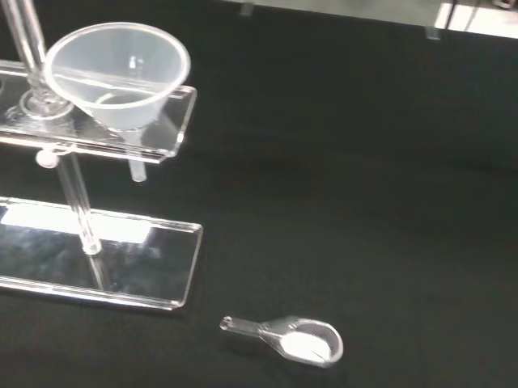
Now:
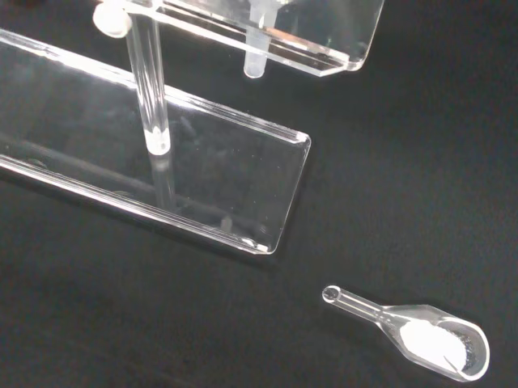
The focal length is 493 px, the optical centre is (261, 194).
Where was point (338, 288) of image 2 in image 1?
[230, 318]
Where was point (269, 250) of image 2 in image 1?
[179, 303]
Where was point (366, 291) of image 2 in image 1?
[253, 320]
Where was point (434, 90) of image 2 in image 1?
[284, 183]
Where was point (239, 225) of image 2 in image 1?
[156, 291]
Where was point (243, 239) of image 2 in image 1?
[160, 300]
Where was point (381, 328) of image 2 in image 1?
[264, 340]
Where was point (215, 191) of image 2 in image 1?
[137, 272]
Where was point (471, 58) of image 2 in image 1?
[307, 160]
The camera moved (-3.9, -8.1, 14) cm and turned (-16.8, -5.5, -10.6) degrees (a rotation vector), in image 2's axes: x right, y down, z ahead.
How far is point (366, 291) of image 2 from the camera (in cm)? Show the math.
Same point in image 1: (253, 320)
Lens distortion: small
With the camera's turn undone = (253, 320) rotated by (16.8, 5.5, 10.6) degrees = (291, 174)
Shift in y = 174 - 291 = -117 px
Pixels from centre = 174 - 194 = -20 px
Depth = (focal length * move down - pixels from centre * move ahead) / shift = (493 * (-8.1) - (-20) * 14) / (-117) = (-3993.3 - (-280)) / (-117) = -3713.3 / (-117) = 31.7 cm
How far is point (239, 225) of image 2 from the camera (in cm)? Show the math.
Same point in image 1: (156, 291)
Lens distortion: small
With the camera's turn undone = (156, 291) rotated by (16.8, 5.5, 10.6) degrees = (203, 129)
Shift in y = 129 - 225 = -96 px
Pixels from centre = 129 - 194 = -65 px
Depth = (focal length * move down - pixels from centre * move ahead) / shift = (493 * (-8.1) - (-65) * 14) / (-96) = (-3993.3 - (-910)) / (-96) = -3083.3 / (-96) = 32.1 cm
